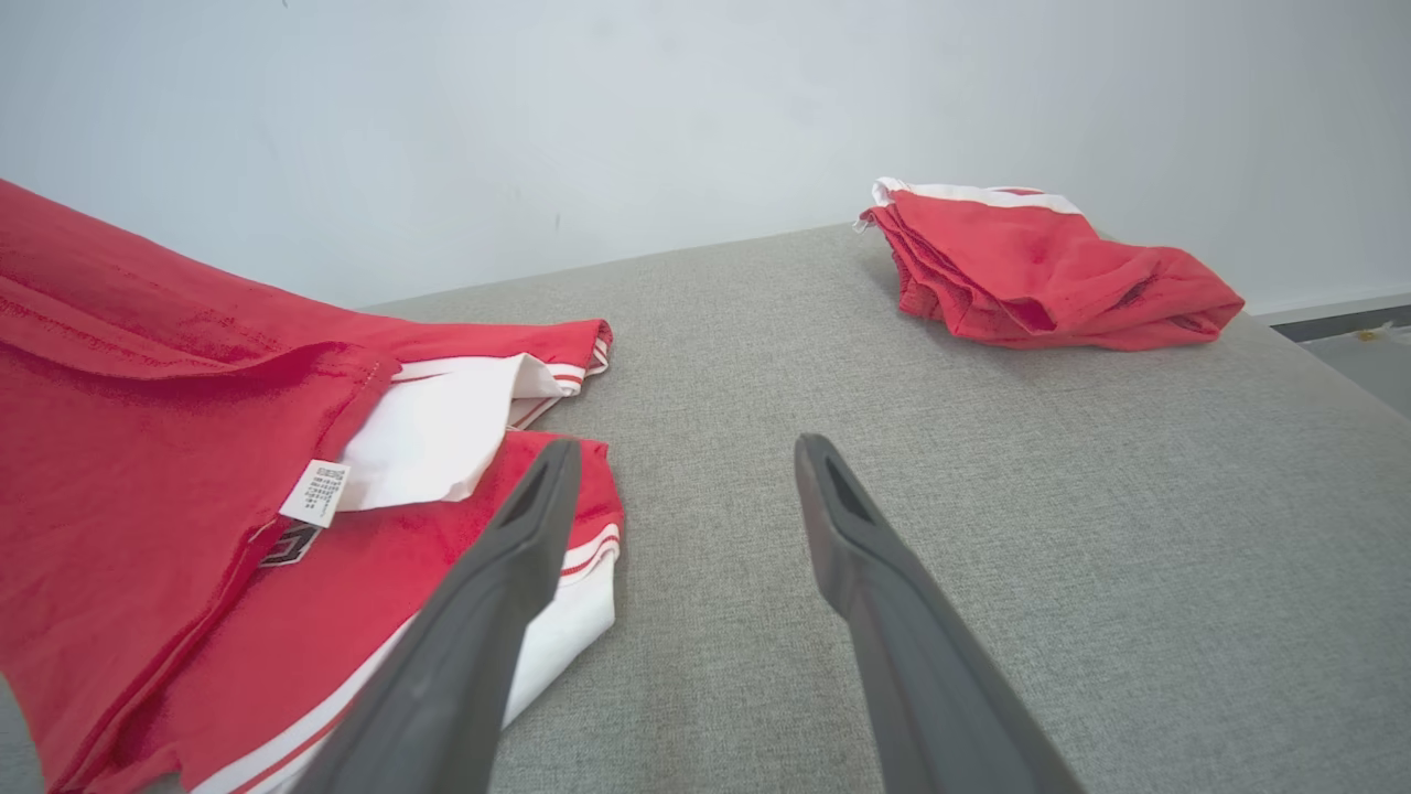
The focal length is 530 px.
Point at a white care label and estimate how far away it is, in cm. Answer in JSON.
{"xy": [311, 503], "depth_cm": 21.6}
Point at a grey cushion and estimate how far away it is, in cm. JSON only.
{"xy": [1143, 503], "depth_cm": 20.6}
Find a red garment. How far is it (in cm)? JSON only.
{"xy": [1011, 271], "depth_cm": 28.2}
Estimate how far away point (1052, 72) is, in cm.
53.6
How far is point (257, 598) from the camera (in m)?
0.219
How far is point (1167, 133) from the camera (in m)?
0.573
